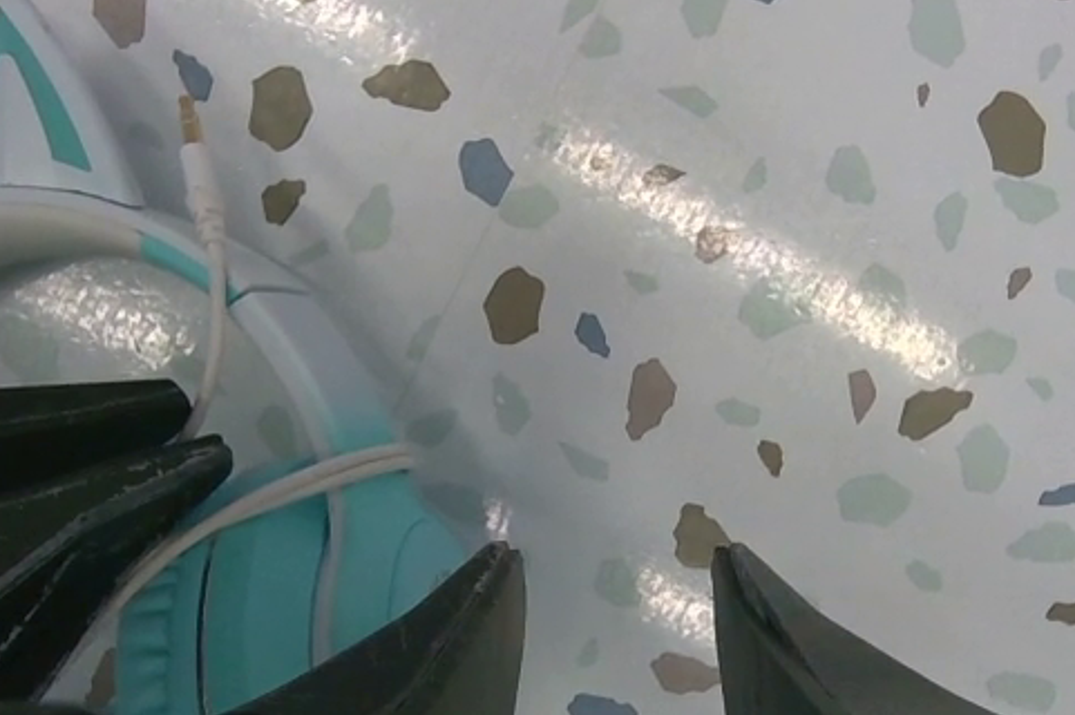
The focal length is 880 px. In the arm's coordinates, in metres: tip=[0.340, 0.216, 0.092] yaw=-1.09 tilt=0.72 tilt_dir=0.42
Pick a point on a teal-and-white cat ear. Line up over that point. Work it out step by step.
Teal-and-white cat ear: pixel (7, 117)
Where the gripper would land: (602, 475)
Gap right in the picture ≈ -0.122 m
Gap up in the picture ≈ 0.082 m
Picture right, in the arm's axes = (cos(yaw), sin(yaw)) = (cos(-1.09), sin(-1.09)) = (0.462, -0.887)
Picture up, in the arm's axes = (-sin(yaw), cos(yaw)) = (0.887, 0.462)
Move = gap right × picture right + gap up × picture up = -0.122 × (0.462, -0.887) + 0.082 × (0.887, 0.462) = (0.016, 0.146) m
Target = tip + move = (0.340, 0.216) + (0.016, 0.146) = (0.356, 0.362) m
Distance to move = √(0.016² + 0.146²) = 0.147 m
Lined up before moving (within 0.02 m)? 0.147 ≥ 0.02, so no
